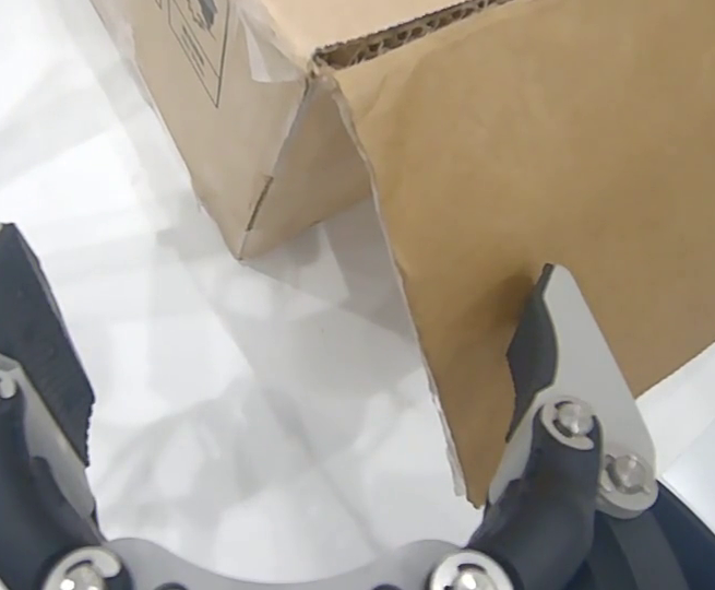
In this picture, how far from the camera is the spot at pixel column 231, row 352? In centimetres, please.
23.9 cm.
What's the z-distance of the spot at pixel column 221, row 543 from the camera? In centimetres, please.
22.4 cm.
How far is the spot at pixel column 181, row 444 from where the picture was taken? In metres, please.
0.225 m.
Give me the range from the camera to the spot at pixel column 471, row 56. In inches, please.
4.2 in.
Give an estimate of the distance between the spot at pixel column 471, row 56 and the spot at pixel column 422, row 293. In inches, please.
2.0 in.
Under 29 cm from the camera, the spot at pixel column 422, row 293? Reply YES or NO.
YES.
